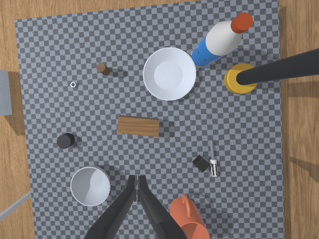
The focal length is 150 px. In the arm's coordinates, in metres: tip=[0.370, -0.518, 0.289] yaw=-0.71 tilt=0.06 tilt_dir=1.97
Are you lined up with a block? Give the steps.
Block: pixel (138, 125)
Spot straight below the gripper: (143, 128)
Offset right in the image ~ -0.014 m
Offset up in the image ~ 0.006 m
Image right, in the arm's axes = (cos(yaw), sin(yaw)) = (cos(-0.71), sin(-0.71)) = (0.758, -0.652)
Image up, in the arm's axes = (-sin(yaw), cos(yaw)) = (0.652, 0.758)
Move = offset right * image right + offset up * image up = -0.014 * (0.758, -0.652) + 0.006 * (0.652, 0.758) = (-0.007, 0.014) m
Goal = tip + move = (0.370, -0.518) + (-0.007, 0.014) = (0.363, -0.504) m
Length of the move = sqrt((-0.007)**2 + 0.014**2) = 0.016 m
Lined up (within 0.02 m)? 0.016 < 0.02, so yes
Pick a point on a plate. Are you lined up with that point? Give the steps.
Plate: pixel (169, 74)
Spot straight below the gripper: (143, 128)
Offset right in the image ~ 0.078 m
Offset up in the image ~ 0.163 m
Image right, in the arm's axes = (cos(yaw), sin(yaw)) = (cos(-0.71), sin(-0.71)) = (0.758, -0.652)
Image up, in the arm's axes = (-sin(yaw), cos(yaw)) = (0.652, 0.758)
Move = offset right * image right + offset up * image up = 0.078 * (0.758, -0.652) + 0.163 * (0.652, 0.758) = (0.165, 0.073) m
Goal = tip + move = (0.370, -0.518) + (0.165, 0.073) = (0.535, -0.445) m
Length of the move = sqrt(0.165**2 + 0.073**2) = 0.180 m
Lined up (within 0.02 m)? 0.180 >= 0.02, so no
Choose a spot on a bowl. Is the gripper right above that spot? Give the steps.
Bowl: pixel (90, 185)
Spot straight below the gripper: (143, 128)
Offset right in the image ~ -0.172 m
Offset up in the image ~ -0.205 m
Image right, in the arm's axes = (cos(yaw), sin(yaw)) = (cos(-0.71), sin(-0.71)) = (0.758, -0.652)
Image up, in the arm's axes = (-sin(yaw), cos(yaw)) = (0.652, 0.758)
Move = offset right * image right + offset up * image up = -0.172 * (0.758, -0.652) + (-0.205) * (0.652, 0.758) = (-0.264, -0.043) m
Goal = tip + move = (0.370, -0.518) + (-0.264, -0.043) = (0.106, -0.561) m
Length of the move = sqrt((-0.264)**2 + (-0.043)**2) = 0.267 m
Lined up (within 0.02 m)? 0.267 >= 0.02, so no
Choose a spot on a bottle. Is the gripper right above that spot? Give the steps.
Bottle: pixel (220, 40)
Spot straight below the gripper: (143, 128)
Offset right in the image ~ 0.155 m
Offset up in the image ~ 0.200 m
Image right, in the arm's axes = (cos(yaw), sin(yaw)) = (cos(-0.71), sin(-0.71)) = (0.758, -0.652)
Image up, in the arm's axes = (-sin(yaw), cos(yaw)) = (0.652, 0.758)
Move = offset right * image right + offset up * image up = 0.155 * (0.758, -0.652) + 0.200 * (0.652, 0.758) = (0.248, 0.051) m
Goal = tip + move = (0.370, -0.518) + (0.248, 0.051) = (0.618, -0.467) m
Length of the move = sqrt(0.248**2 + 0.051**2) = 0.253 m
Lined up (within 0.02 m)? 0.253 >= 0.02, so no
